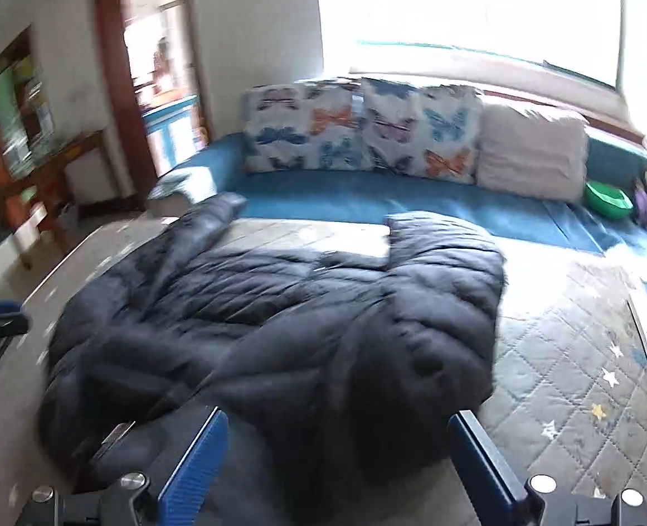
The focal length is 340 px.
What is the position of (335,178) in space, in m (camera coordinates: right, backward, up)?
(0.052, -1.562, 0.393)

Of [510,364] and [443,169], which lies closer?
[510,364]

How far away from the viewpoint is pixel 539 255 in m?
0.472

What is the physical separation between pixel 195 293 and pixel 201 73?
1878mm

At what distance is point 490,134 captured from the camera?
1377 mm

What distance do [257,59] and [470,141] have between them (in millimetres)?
1212

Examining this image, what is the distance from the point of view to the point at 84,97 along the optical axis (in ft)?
5.894

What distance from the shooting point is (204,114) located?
6.205ft

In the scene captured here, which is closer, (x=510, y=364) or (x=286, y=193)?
(x=510, y=364)

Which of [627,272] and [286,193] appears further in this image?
[286,193]

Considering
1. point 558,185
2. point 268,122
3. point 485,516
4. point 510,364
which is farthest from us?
point 268,122

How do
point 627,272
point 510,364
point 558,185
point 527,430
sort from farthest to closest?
1. point 558,185
2. point 627,272
3. point 510,364
4. point 527,430

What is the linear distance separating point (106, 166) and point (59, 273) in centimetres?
204.2

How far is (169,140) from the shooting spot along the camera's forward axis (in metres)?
2.895

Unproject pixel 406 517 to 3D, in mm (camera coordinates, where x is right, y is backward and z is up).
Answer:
(63, -201, -191)

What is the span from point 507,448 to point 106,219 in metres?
2.898

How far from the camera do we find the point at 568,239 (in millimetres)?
1072

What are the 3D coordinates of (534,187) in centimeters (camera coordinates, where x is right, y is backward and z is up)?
(96.6, -134.9, 38.4)

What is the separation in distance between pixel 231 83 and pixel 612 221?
6.903 ft

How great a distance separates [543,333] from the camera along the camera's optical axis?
1.145 ft

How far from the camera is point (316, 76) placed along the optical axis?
5.464 feet

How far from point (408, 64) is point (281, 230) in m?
1.903

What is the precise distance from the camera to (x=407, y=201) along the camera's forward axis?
1.345 metres
